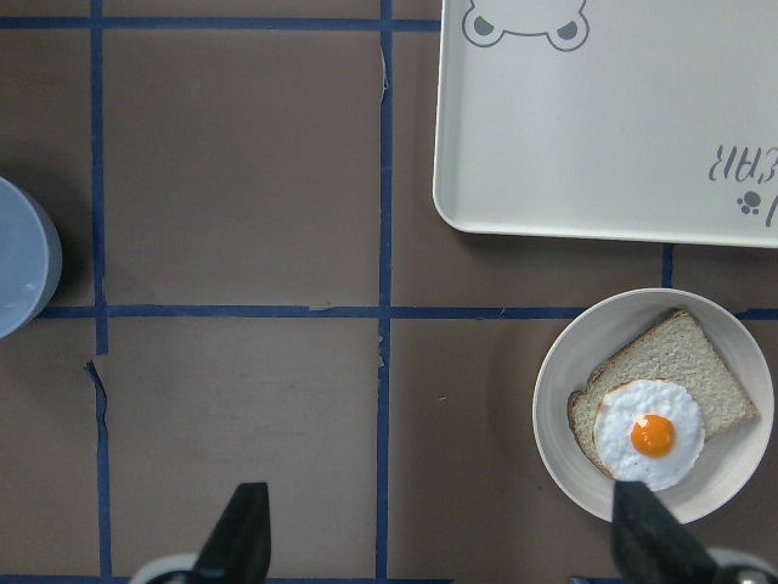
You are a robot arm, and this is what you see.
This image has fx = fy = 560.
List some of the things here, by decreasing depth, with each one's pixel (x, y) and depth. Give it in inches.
white bowl: [726, 462]; 18.6 in
white tray: [621, 119]; 18.4 in
bread slice: [676, 349]; 18.1 in
light blue bowl: [30, 254]; 18.0 in
fried egg: [652, 432]; 17.7 in

